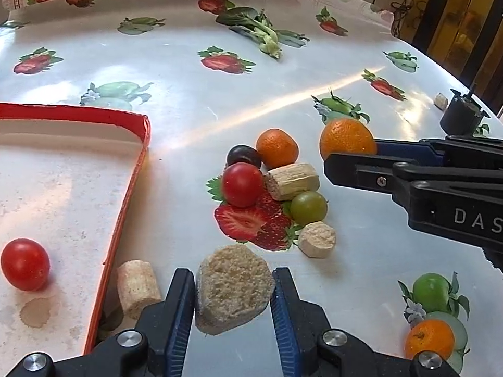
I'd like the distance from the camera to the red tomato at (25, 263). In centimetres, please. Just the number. 15.5
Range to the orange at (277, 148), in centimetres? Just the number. 25.9
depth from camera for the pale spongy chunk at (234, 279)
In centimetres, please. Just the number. 10.6
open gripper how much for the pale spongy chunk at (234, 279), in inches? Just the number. 1.0
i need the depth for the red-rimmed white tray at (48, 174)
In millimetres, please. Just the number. 232
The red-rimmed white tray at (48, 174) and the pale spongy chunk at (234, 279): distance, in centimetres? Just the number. 20.1
